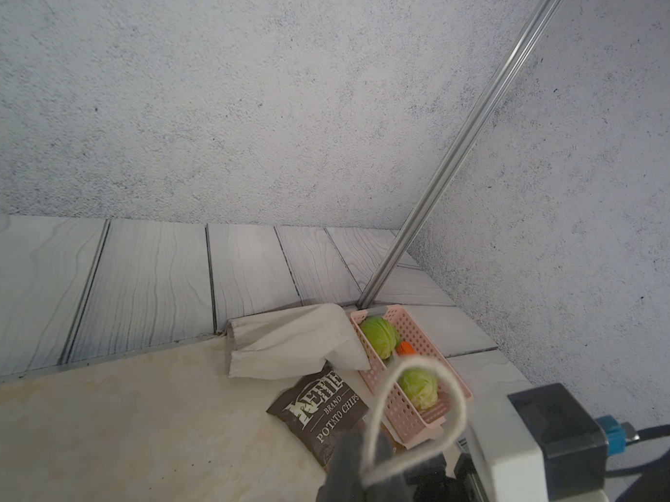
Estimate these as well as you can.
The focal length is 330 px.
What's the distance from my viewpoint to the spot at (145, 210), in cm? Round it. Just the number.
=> 49
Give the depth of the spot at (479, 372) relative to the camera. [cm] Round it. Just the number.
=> 76
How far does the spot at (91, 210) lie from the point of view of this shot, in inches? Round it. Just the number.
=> 18
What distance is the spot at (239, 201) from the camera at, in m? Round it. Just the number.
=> 0.56
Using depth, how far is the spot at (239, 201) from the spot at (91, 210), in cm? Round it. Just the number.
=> 20
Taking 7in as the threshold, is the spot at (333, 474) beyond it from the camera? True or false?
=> False.
